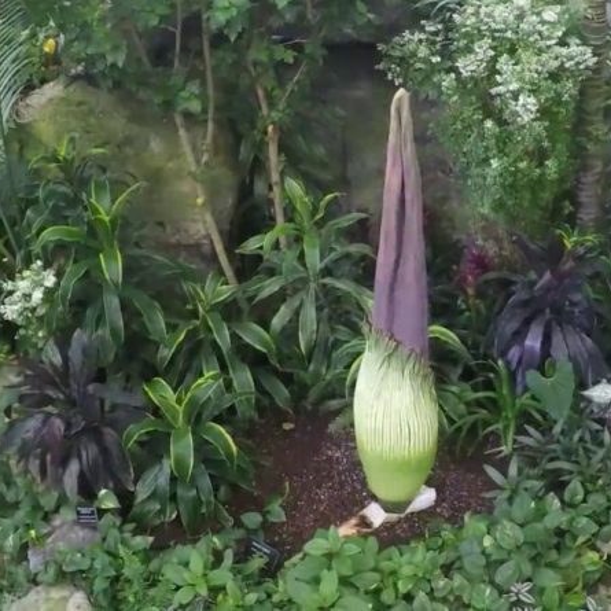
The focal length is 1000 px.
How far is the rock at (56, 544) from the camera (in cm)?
298.8
